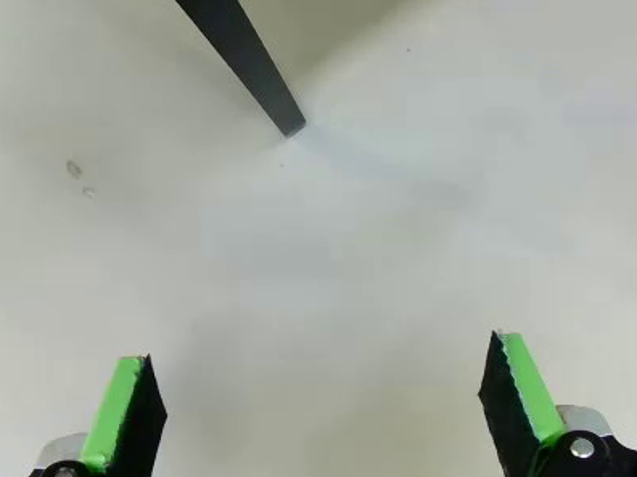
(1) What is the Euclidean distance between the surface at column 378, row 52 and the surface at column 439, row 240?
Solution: 8.5 cm
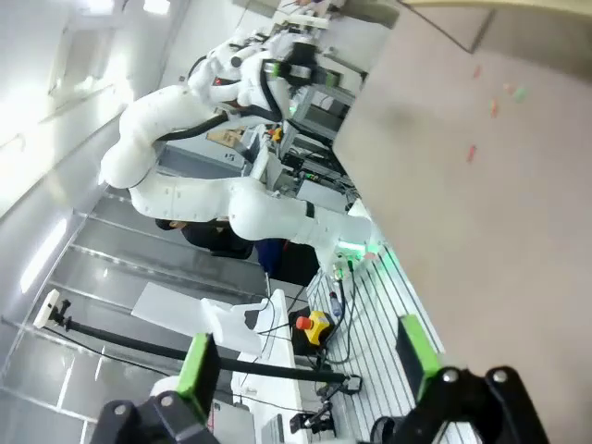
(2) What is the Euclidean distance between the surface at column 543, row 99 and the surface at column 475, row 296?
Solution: 29.6 cm
